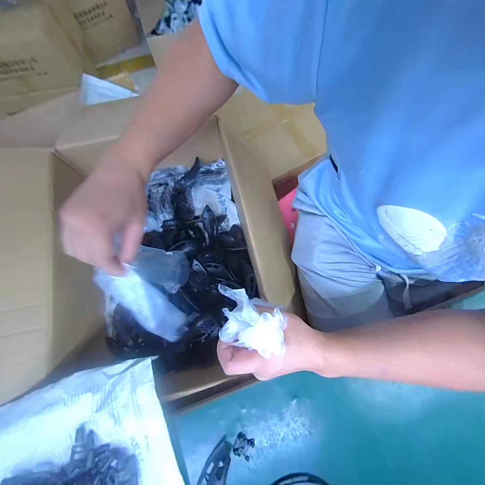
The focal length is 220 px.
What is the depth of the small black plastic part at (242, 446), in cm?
28.6
